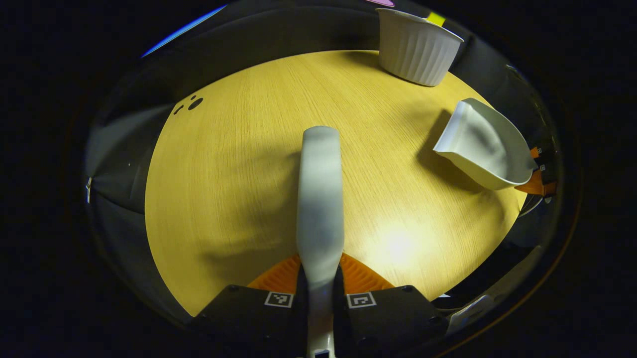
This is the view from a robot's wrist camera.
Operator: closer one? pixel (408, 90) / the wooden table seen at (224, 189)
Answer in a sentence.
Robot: The wooden table seen at (224, 189) is nearer.
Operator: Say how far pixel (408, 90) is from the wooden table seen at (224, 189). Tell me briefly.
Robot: Approximately 380 millimetres.
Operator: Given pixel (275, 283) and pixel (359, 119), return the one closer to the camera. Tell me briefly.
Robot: Pixel (275, 283), I think.
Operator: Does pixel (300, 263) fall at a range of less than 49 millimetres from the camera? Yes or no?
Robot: no
